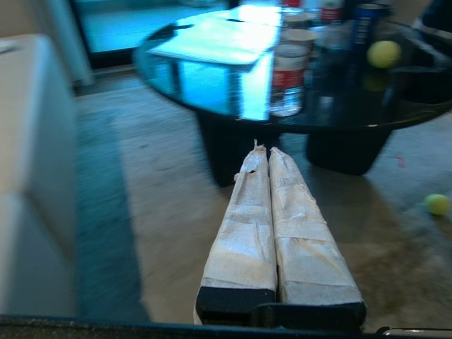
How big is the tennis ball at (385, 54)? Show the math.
True span ≈ 8.5 cm
Opposite edges: (367, 54), (400, 54)
Span in the image = 400 − 367 = 33 px
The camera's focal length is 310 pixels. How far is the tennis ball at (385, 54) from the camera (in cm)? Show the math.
Distance from the camera = focal length × true span ÷ span in the image = 310 × 8.5 ÷ 33 = 79.8 cm
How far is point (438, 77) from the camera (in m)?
0.75
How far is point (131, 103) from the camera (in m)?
1.55
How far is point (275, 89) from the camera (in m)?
0.55
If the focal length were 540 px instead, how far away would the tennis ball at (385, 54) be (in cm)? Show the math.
Distance from the camera = focal length × true span ÷ span in the image = 540 × 8.5 ÷ 33 = 139.1 cm
